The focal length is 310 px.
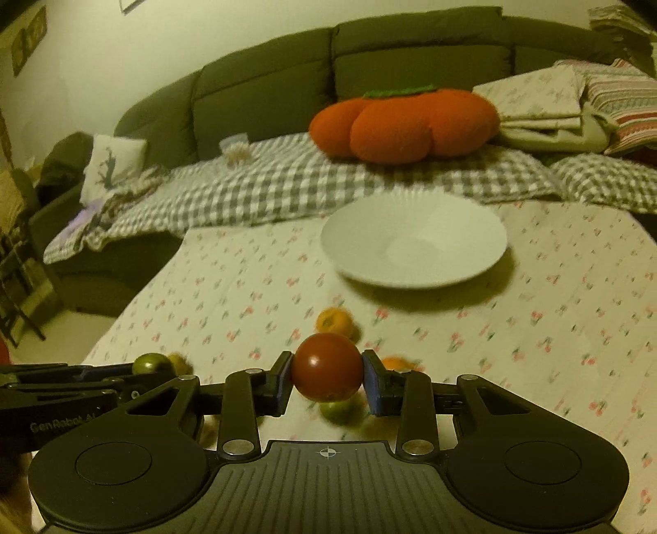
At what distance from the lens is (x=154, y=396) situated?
0.075 meters

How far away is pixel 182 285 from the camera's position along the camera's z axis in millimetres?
420

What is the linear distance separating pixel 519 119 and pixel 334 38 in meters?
0.729

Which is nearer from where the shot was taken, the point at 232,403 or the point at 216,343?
the point at 232,403

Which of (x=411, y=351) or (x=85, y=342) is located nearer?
(x=411, y=351)

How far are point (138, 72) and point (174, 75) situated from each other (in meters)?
0.273

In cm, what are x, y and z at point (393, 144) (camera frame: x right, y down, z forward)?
(9.5, -20.8, 41.7)

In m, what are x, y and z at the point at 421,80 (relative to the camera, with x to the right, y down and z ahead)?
(0.277, -0.615, 0.747)

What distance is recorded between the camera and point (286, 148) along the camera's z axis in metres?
0.773

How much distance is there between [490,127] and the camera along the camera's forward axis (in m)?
0.408

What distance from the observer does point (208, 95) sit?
0.975 metres

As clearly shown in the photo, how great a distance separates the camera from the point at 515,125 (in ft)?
1.615

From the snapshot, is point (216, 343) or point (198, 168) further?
point (198, 168)

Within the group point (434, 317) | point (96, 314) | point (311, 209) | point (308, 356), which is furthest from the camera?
point (96, 314)

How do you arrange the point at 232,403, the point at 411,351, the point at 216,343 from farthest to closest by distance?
1. the point at 216,343
2. the point at 411,351
3. the point at 232,403

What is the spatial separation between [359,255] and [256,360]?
0.158m

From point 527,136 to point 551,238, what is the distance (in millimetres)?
310

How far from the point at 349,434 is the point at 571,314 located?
0.233m

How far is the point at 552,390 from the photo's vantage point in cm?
17.7

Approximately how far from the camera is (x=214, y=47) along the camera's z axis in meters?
0.977

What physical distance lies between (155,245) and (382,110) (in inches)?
22.09

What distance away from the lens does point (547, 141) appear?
451 millimetres

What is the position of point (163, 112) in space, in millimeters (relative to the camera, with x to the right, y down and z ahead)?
(-715, -736, 1025)
